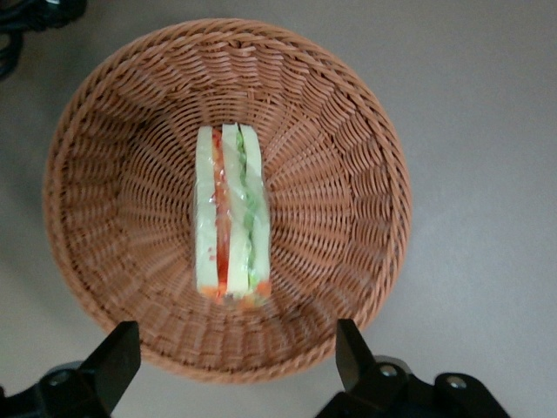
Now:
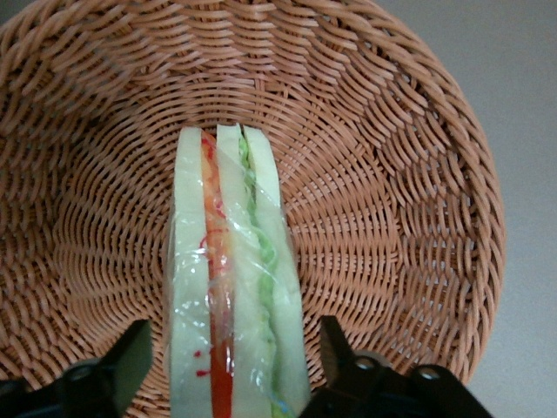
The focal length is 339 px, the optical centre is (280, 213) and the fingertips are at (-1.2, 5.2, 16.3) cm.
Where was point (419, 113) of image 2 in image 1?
[352, 113]
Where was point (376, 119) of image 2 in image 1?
[328, 117]
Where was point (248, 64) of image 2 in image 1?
[242, 82]
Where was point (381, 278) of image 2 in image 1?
[339, 227]
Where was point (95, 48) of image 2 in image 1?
[144, 79]
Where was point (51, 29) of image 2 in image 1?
[120, 71]
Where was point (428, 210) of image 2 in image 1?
[366, 177]
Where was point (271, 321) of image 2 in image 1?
[250, 236]
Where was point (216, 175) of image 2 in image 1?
[221, 157]
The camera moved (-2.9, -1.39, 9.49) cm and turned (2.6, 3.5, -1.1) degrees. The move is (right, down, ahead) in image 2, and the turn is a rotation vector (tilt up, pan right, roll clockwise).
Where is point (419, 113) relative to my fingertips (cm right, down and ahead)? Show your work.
In image 1: (352, 113)
Lens distortion: small
Without the rotation = (352, 113) rotated by (-2.6, -3.5, 1.1) degrees = (332, 132)
Disparity in x = 332 − 419 = -87 px
Pixels from centre = 332 − 280 = 52 px
Depth = (focal length × move right − pixels from centre × move ahead) / disparity = (339 × (-2.9) − 52 × 9.49) / (-87) = (-983.1 − 493.48) / (-87) = -1476.58 / (-87) = 17.0 cm
Right of the camera = (x − centre x) × depth / focal length = (419 − 280) × 17.0 / 339 = 7.0 cm
Down from the camera = (y − centre y) × depth / focal length = (113 − 213) × 17.0 / 339 = -5.0 cm
From the fingertips = (right, down, depth) − fingertips = (7.0, -5.0, 17.0) − (-1.2, 5.2, 16.3) = (8.2, -10.2, 0.7) cm
Would closing now pinch that exact spot? no
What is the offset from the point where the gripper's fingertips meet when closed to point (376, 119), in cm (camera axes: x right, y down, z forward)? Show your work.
In image 1: (328, 117)
Lens distortion: small
Without the rotation = (328, 117) rotated by (-2.6, -3.5, 1.1) degrees = (308, 135)
Disparity in x = 308 − 376 = -68 px
Pixels from centre = 308 − 280 = 28 px
Depth = (focal length × move right − pixels from centre × move ahead) / disparity = (339 × (-2.9) − 28 × 9.49) / (-68) = (-983.1 − 265.72) / (-68) = -1248.82 / (-68) = 18.4 cm
Right of the camera = (x − centre x) × depth / focal length = (376 − 280) × 18.4 / 339 = 5.2 cm
Down from the camera = (y − centre y) × depth / focal length = (119 − 213) × 18.4 / 339 = -5.1 cm
From the fingertips = (right, down, depth) − fingertips = (5.2, -5.1, 18.4) − (-1.2, 5.2, 16.3) = (6.4, -10.3, 2.1) cm
Would closing now pinch that exact spot? no
